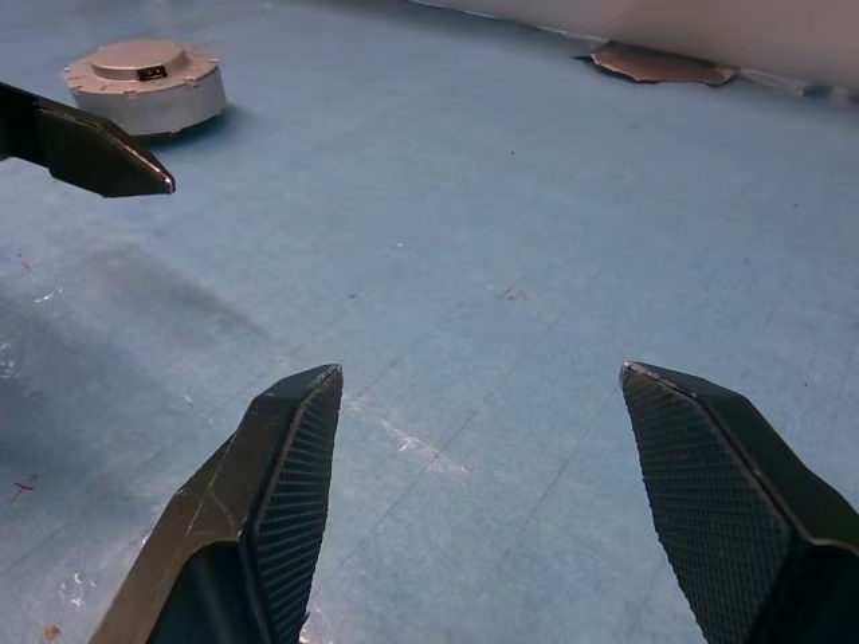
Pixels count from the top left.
The estimated width of the round metal motor housing is 8.8 cm.
